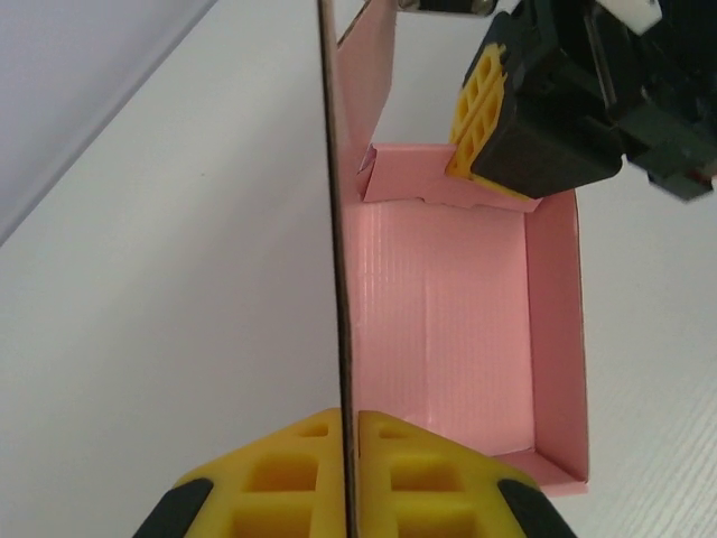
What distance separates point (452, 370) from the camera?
Approximately 239 millimetres
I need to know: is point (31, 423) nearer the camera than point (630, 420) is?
Nope
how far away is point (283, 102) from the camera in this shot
Approximately 441 millimetres
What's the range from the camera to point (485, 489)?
Approximately 61 millimetres
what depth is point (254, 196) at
Approximately 414 millimetres
